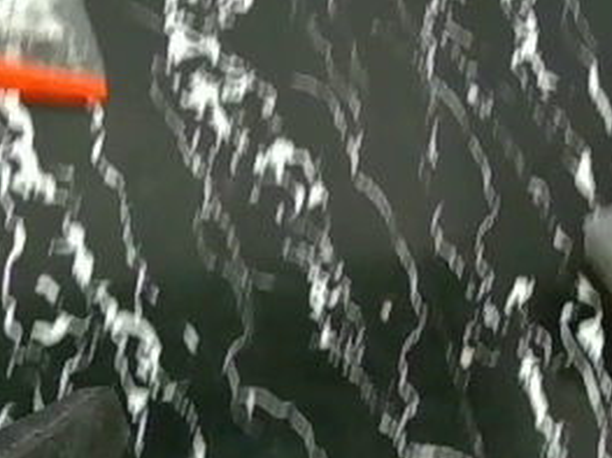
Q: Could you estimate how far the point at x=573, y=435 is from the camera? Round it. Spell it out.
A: Forty-seven centimetres
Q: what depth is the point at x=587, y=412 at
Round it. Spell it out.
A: Forty-seven centimetres
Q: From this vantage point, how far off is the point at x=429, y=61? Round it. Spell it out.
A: Fifty-six centimetres
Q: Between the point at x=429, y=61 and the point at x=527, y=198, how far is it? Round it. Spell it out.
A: Ten centimetres
